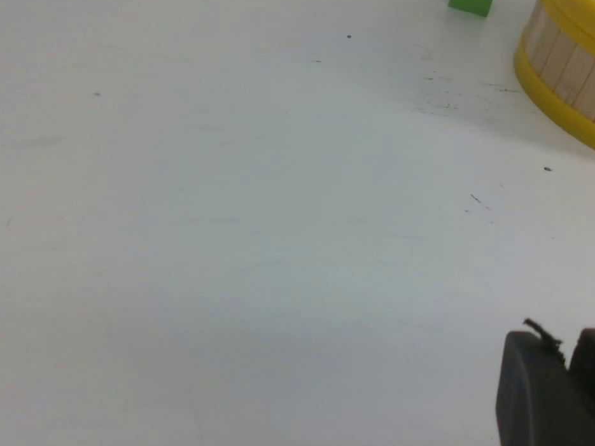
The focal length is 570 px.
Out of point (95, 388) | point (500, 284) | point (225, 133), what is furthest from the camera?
point (225, 133)

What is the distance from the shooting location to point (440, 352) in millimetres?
240

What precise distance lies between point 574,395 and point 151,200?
0.753 ft

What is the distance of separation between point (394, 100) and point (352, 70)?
41 mm

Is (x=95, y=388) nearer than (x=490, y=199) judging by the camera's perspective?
Yes

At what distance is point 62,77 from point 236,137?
11.0 centimetres

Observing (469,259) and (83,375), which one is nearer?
(83,375)

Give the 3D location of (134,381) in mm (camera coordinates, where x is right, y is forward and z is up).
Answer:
(-60, 217, -59)

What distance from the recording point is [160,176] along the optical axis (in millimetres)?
296

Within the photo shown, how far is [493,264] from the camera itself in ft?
0.919

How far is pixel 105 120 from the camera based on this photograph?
323 millimetres

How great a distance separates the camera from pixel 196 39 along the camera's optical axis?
1.296ft

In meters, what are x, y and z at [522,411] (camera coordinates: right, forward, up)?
(0.038, 0.096, -0.032)

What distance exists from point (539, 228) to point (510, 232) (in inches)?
0.74

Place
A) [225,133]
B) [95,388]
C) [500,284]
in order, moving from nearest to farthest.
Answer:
[95,388], [500,284], [225,133]

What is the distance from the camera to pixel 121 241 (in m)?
0.263

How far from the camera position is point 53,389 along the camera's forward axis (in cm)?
21.2

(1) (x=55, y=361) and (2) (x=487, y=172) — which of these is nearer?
(1) (x=55, y=361)

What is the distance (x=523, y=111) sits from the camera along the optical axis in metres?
0.383

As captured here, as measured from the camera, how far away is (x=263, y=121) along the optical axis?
339 millimetres

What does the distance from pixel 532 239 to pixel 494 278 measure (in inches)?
1.60

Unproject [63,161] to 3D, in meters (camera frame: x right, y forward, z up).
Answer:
(-0.116, 0.296, 0.030)

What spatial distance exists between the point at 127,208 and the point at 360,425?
0.147 m
